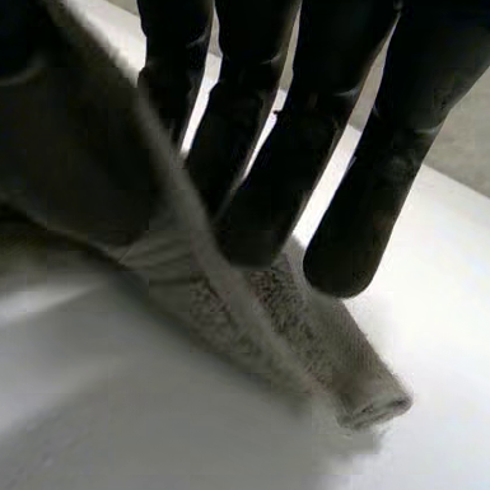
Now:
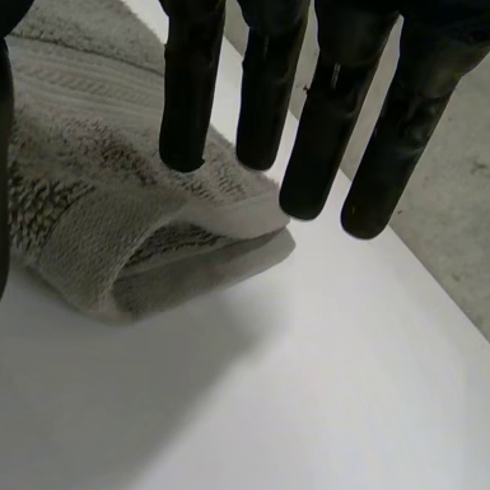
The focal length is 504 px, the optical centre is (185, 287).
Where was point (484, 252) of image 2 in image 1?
out of view
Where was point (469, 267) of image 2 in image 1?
out of view
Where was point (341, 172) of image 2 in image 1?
out of view
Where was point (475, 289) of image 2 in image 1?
out of view
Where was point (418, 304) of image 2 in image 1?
out of view
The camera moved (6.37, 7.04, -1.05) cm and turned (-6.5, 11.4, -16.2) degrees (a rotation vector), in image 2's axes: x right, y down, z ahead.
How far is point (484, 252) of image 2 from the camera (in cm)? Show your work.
In image 1: out of view, so can't triangulate
Estimated depth ≈ 53.3 cm
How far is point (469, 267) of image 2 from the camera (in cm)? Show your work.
In image 1: out of view, so can't triangulate
Estimated depth ≈ 54.3 cm
